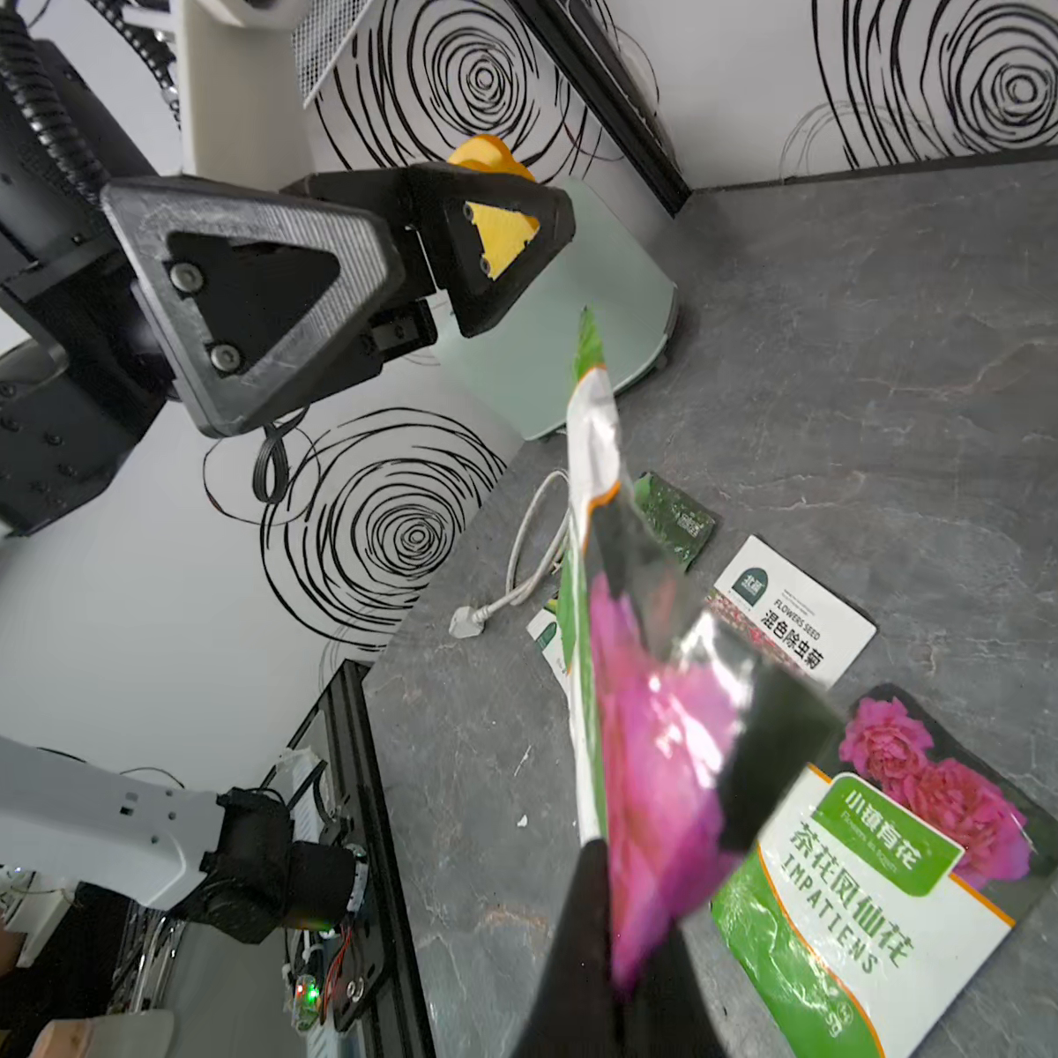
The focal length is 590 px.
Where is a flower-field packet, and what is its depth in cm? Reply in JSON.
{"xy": [895, 872], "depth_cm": 26.9}
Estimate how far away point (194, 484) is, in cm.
65.6
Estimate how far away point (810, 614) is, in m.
0.359
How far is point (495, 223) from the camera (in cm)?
24.9
